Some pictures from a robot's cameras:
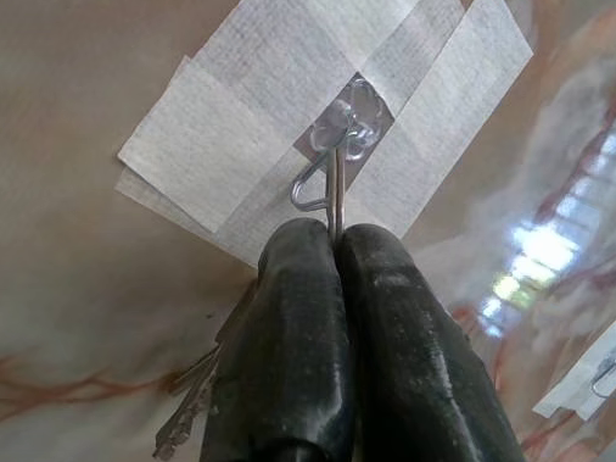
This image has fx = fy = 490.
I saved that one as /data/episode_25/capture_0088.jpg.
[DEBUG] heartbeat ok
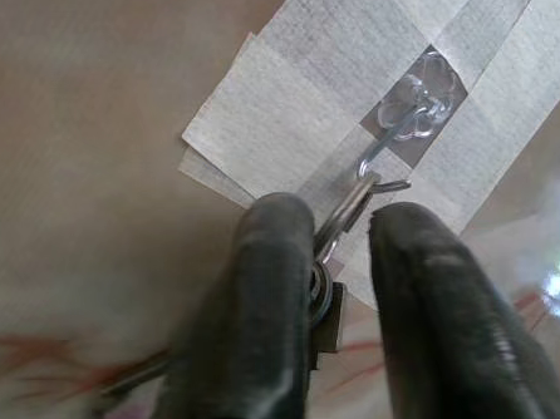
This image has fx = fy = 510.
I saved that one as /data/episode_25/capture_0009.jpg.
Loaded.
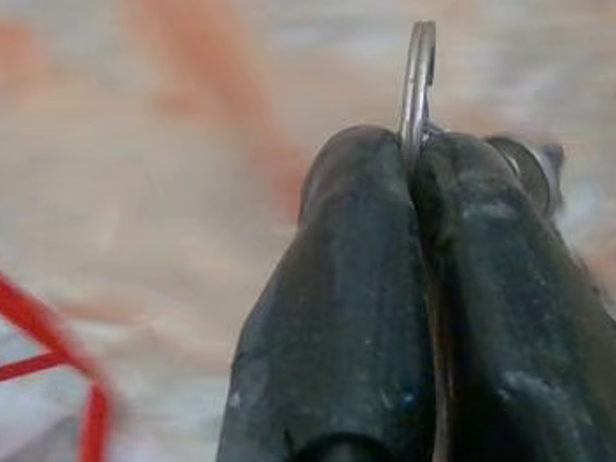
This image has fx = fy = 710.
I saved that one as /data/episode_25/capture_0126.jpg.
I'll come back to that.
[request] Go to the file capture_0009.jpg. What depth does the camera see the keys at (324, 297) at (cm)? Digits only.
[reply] 13.4
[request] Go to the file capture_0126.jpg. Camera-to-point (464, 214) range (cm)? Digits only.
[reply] 6.9
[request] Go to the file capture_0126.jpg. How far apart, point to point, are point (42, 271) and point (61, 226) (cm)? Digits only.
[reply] 3.1
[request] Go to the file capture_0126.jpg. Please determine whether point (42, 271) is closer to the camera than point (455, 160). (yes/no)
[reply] no
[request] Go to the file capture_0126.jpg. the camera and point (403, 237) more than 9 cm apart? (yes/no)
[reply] no
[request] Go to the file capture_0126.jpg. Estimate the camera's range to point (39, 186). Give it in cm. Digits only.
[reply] 29.4
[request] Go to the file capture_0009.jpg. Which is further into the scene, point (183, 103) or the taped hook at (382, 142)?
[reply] taped hook at (382, 142)
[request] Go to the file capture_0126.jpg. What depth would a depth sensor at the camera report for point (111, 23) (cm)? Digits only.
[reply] 24.2
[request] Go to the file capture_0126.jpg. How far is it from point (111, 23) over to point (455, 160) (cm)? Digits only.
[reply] 19.4
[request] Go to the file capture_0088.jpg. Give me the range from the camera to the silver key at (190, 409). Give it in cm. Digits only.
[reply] 14.5
